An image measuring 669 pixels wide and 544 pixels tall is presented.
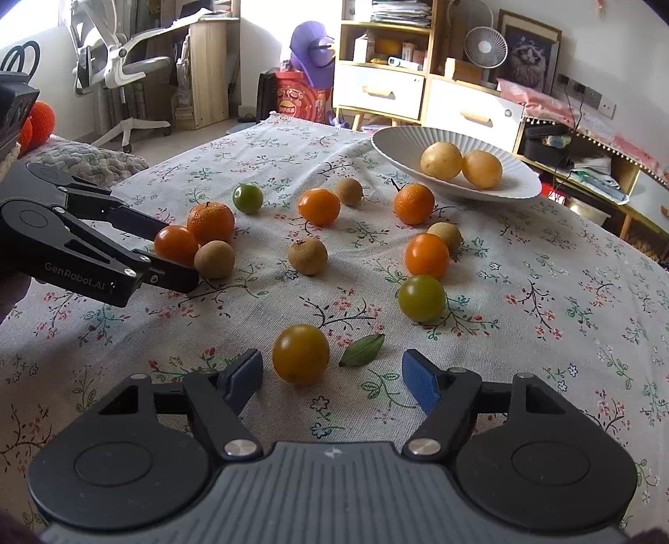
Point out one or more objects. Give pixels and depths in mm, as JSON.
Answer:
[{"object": "fallen green leaf", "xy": [362, 349], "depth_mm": 166}, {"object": "yellow-orange tomato", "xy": [300, 354], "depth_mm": 140}, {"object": "ribbed white bowl", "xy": [393, 144], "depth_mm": 352}]

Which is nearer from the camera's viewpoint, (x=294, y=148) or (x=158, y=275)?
(x=158, y=275)

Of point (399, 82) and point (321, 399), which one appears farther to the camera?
point (399, 82)

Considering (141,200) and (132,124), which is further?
(132,124)

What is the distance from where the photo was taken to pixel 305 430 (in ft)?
0.432

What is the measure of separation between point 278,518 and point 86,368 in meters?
0.167

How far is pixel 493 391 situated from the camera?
3.20 inches

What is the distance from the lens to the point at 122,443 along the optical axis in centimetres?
4.8

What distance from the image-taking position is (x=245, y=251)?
0.224m

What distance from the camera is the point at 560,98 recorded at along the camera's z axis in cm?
86.9

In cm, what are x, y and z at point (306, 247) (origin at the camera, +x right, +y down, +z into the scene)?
(-1.7, -2.4, 20.0)

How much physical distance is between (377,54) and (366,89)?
193mm

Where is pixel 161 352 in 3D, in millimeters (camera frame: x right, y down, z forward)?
(-95, 38, 153)

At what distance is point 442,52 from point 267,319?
4.107ft

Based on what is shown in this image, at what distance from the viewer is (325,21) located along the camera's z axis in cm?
111.2

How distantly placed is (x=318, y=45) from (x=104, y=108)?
5.135 feet

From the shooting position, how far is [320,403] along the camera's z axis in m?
0.143

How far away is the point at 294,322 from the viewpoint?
18.0 centimetres
